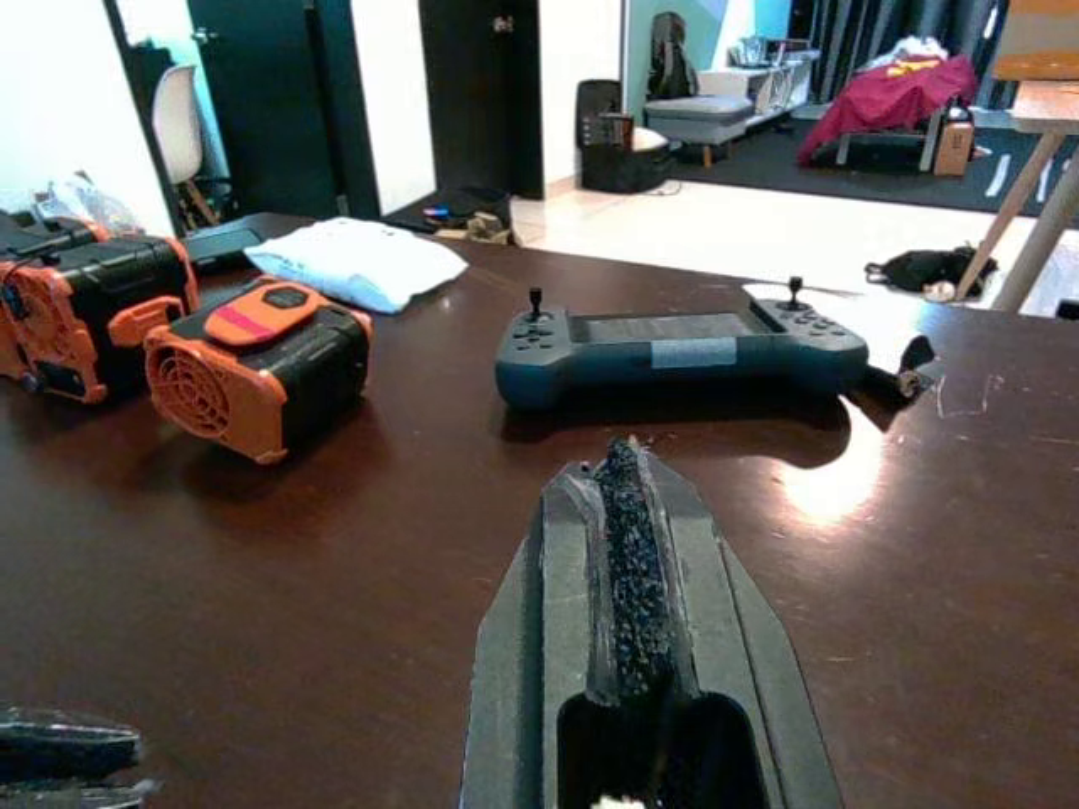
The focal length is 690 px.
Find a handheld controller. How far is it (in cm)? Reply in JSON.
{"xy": [552, 353], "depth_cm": 38.1}
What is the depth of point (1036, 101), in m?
1.360
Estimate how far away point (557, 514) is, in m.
0.089
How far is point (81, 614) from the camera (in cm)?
28.1
